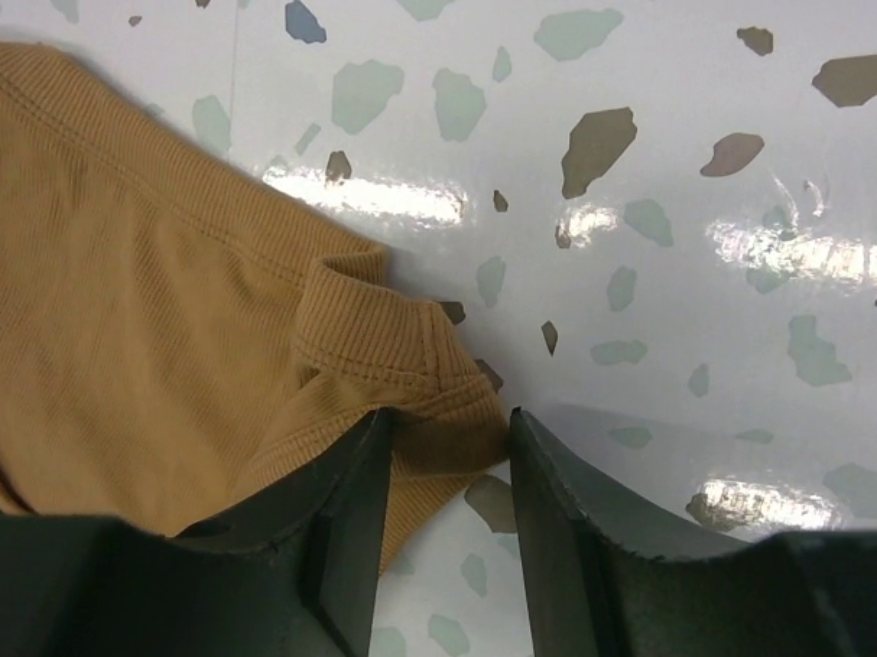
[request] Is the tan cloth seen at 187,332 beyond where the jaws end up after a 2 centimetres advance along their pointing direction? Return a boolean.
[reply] true
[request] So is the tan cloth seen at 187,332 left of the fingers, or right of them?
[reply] left
